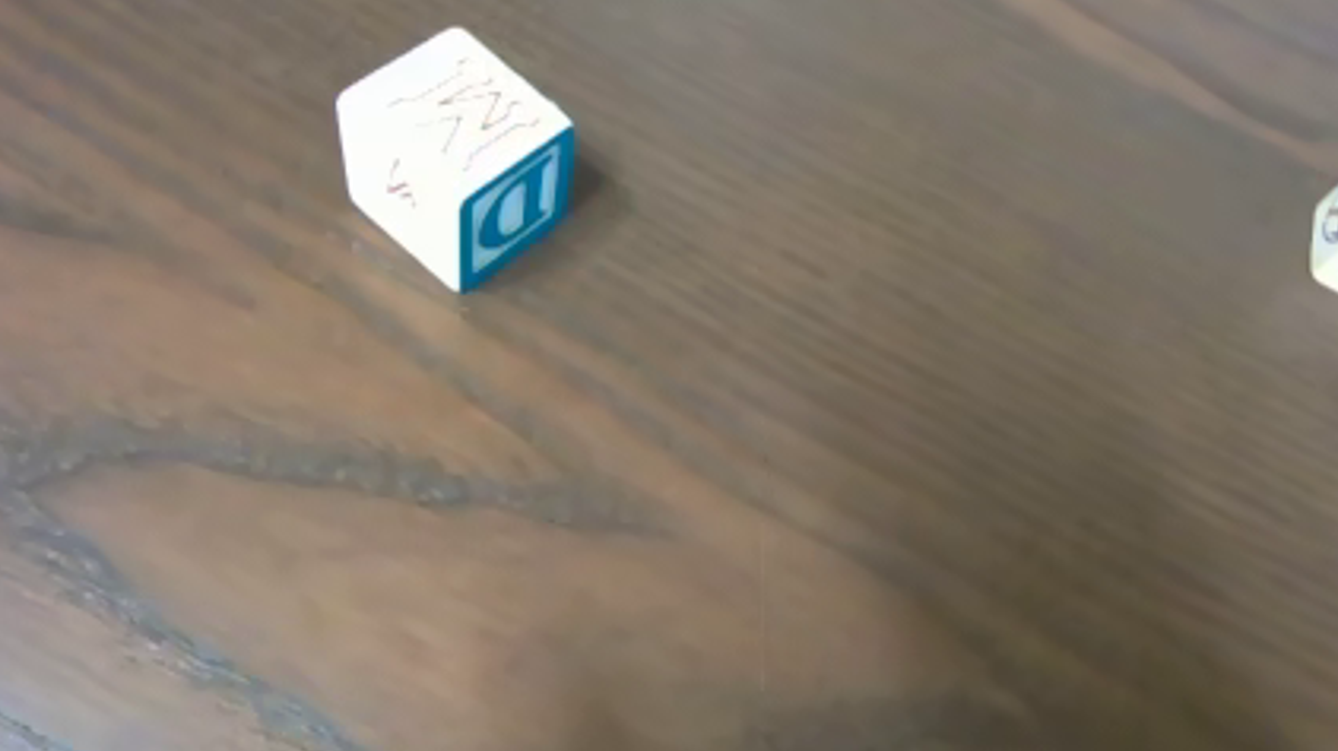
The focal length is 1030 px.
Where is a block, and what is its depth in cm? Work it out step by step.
Pixel: (458, 141)
Edge pixels: (376, 74), (537, 236)
Size in the image = √((537 - 376)² + (236 - 74)²) = 228 px
Real size ≈ 4.1 cm
Depth = focal length × real size / size in the image = 1030 × 4.1 / 228 = 18.5 cm
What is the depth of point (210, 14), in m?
0.213
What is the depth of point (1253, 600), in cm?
21.8
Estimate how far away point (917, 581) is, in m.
0.201
